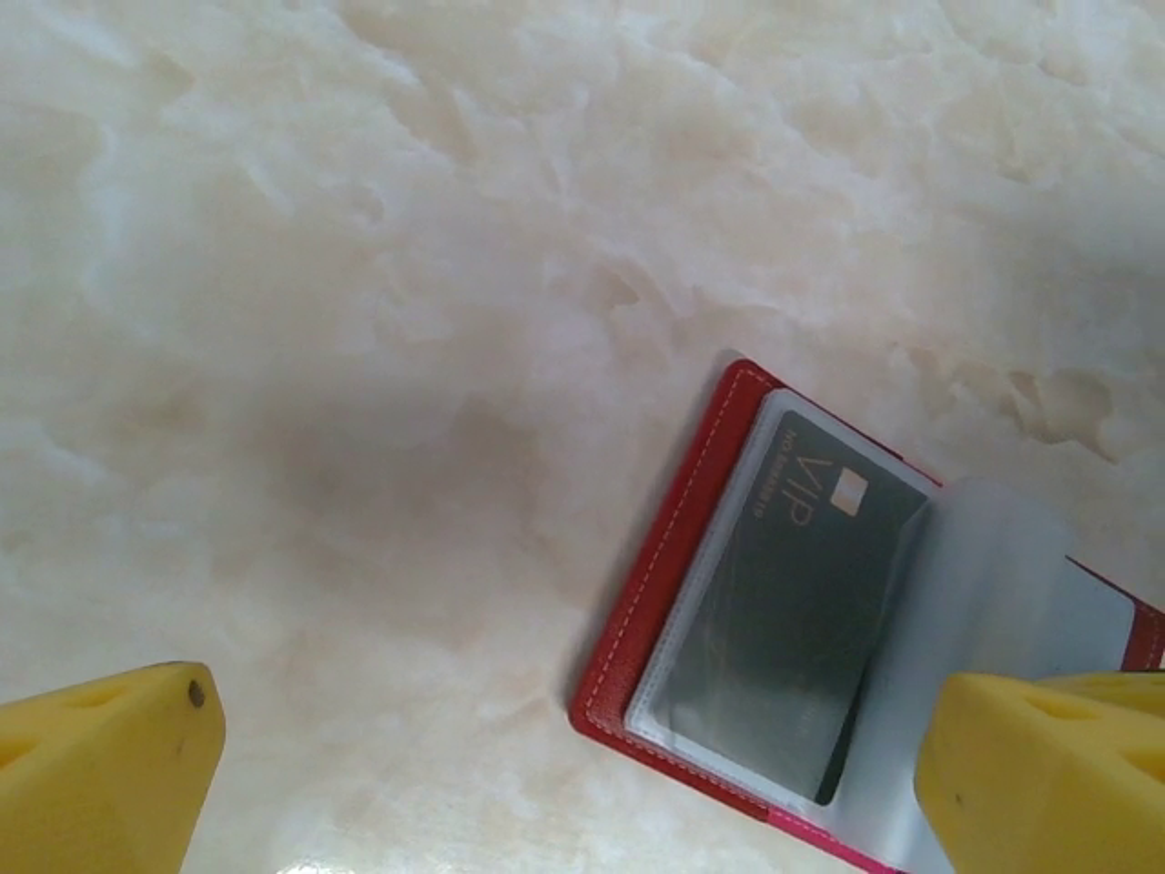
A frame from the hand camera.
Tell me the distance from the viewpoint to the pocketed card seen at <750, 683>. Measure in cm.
About 17.7 cm.

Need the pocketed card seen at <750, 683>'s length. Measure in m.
About 0.095 m.

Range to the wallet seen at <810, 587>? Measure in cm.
About 18.3 cm.

